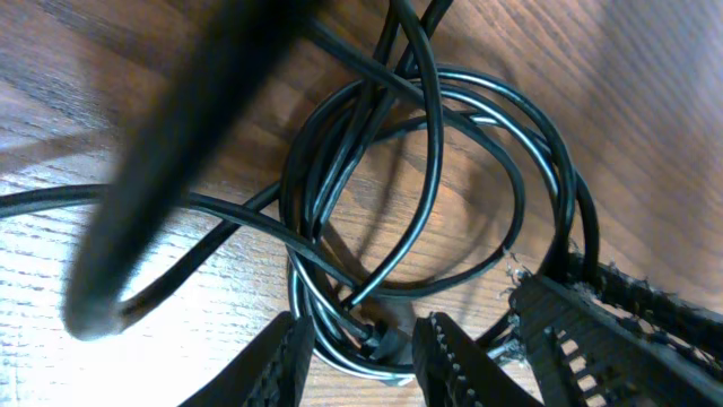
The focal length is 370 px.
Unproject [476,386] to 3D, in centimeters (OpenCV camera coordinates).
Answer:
(1.9, 3.1, 6.2)

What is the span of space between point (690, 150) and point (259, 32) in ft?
0.919

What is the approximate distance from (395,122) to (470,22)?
1.80 inches

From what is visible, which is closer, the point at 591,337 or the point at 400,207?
the point at 591,337

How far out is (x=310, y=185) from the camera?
0.383 ft

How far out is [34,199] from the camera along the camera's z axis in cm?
9.0

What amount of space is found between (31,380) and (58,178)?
0.062 metres

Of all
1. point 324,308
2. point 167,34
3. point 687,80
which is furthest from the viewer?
point 687,80

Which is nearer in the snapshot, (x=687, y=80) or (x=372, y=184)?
(x=372, y=184)

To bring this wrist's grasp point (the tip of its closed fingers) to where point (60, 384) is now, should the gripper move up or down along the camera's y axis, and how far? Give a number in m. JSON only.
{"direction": "down", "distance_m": 0.020}

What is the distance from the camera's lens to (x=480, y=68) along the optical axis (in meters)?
0.140

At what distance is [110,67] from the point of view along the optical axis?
8.9cm

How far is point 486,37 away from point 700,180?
0.776 feet

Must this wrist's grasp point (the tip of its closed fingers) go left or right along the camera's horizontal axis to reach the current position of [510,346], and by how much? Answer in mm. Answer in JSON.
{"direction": "right", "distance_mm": 50}

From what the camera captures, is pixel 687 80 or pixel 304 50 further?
pixel 687 80

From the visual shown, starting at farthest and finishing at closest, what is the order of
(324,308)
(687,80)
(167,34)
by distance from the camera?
(687,80), (324,308), (167,34)

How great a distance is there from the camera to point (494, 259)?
17.4 cm

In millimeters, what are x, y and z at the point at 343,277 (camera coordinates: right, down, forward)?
(-7, 26, 128)

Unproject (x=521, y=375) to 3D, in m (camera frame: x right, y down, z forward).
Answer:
(0.089, 0.097, 0.207)

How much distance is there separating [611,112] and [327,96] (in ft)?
0.512

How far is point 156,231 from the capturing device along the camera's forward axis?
107mm

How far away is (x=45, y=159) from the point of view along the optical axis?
9.0 cm

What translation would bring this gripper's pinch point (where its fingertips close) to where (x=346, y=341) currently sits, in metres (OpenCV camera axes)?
(-0.006, 0.019, 0.045)

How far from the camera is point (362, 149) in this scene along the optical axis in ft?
0.389

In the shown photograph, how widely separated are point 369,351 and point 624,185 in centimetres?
18.1

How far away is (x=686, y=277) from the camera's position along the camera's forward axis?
0.311 metres

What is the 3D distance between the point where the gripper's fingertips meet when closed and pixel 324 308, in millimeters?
34
